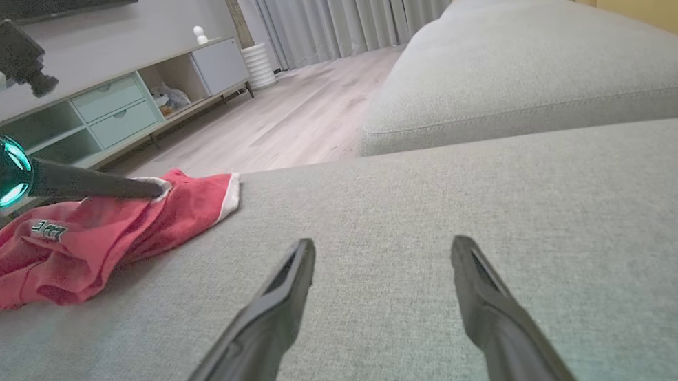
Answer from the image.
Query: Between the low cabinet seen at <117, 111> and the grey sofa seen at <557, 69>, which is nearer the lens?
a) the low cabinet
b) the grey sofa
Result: b) the grey sofa
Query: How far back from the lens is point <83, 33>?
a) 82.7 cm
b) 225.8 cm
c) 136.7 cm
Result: b) 225.8 cm
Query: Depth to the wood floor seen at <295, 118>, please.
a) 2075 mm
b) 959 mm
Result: a) 2075 mm
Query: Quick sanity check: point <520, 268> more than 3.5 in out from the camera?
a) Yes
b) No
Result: a) Yes
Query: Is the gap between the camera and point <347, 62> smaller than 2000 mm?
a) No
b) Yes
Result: a) No
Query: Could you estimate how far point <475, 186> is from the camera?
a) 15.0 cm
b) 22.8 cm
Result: b) 22.8 cm
